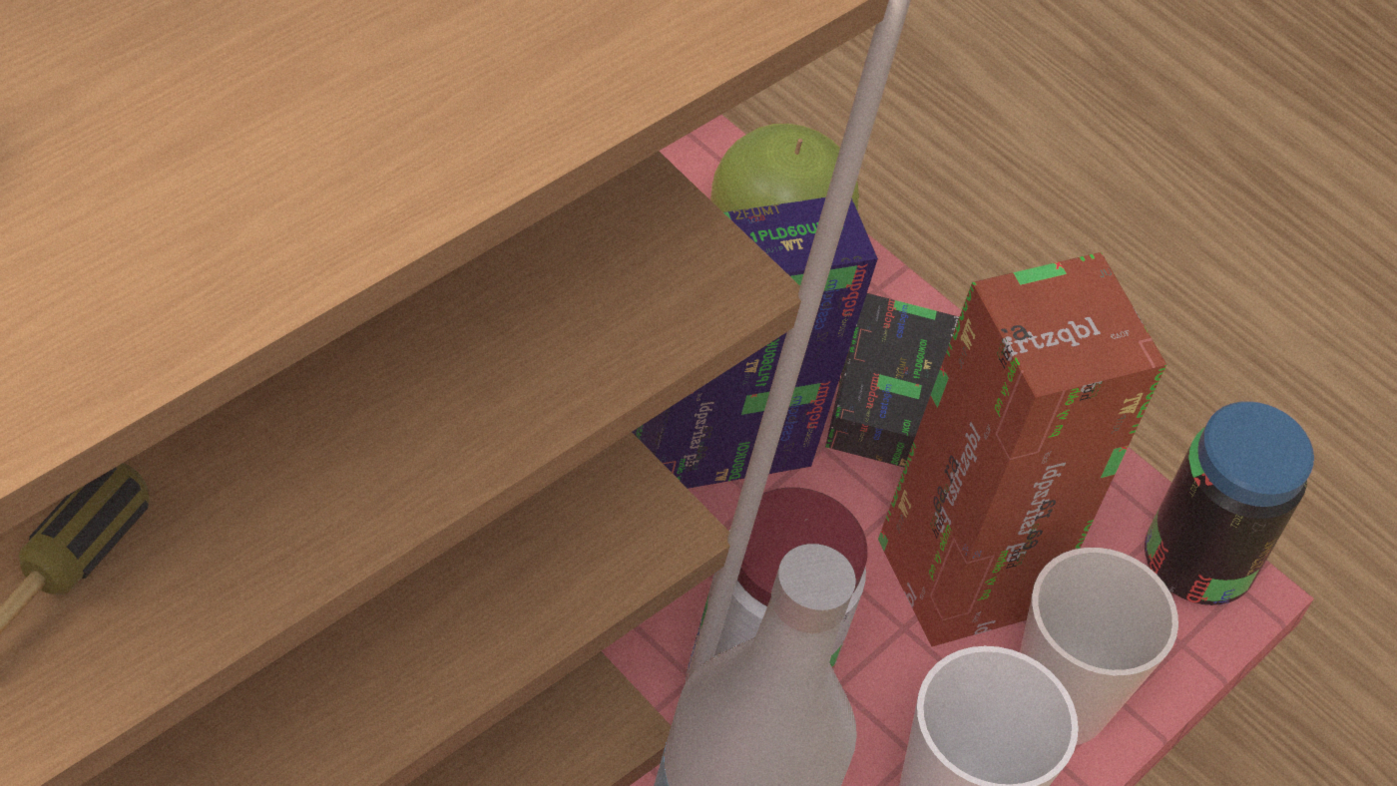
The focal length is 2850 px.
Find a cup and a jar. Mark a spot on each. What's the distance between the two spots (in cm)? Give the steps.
Cup: at (1099, 629), depth: about 142.0 cm
Jar: at (1229, 503), depth: about 140.8 cm
Difference in the image plane: about 9.0 cm
Depth difference = 142.0 - 140.8 = 1.2 cm
Total distance = sqrt(difference in the image plane^2 + depth difference^2) = sqrt(9.0^2 + 1.2^2) = 9.1 cm
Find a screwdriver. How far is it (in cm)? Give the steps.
Location: (77, 536)
Edge pixels: (38, 525), (90, 572)
Size in the image = sqrt((90 - 38)^2 + (572 - 525)^2) = 70 px
True size: about 2.3 cm
Depth = focal length * true size / size in the image = 2850 * 2.3 / 70 = 93.6 cm
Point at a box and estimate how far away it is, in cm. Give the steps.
Location: (1017, 442)
Edge pixels: (923, 415), (1110, 484)
Size in the image = sqrt((1110 - 923)^2 + (484 - 415)^2) = 199 px
True size: about 9.5 cm
Depth = focal length * true size / size in the image = 2850 * 9.5 / 199 = 136.1 cm
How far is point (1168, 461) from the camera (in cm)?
244.9
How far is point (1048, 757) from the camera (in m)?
1.320
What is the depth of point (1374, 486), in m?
2.467
